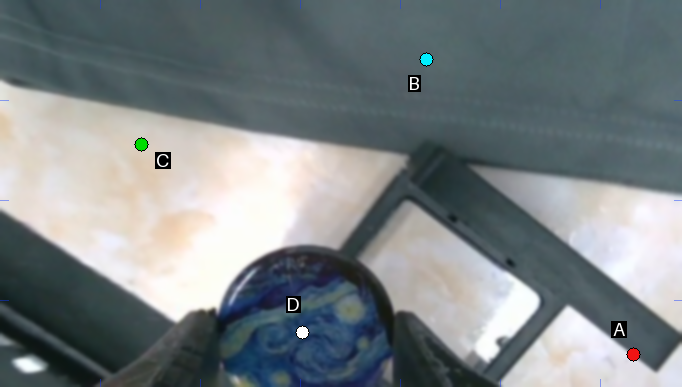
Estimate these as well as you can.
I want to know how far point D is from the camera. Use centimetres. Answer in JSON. {"estimate_cm": 14.1}
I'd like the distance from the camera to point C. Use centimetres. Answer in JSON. {"estimate_cm": 20.9}
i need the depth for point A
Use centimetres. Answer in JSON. {"estimate_cm": 20.2}
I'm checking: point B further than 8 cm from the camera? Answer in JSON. {"estimate": true}
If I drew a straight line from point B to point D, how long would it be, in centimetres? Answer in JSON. {"estimate_cm": 10.3}
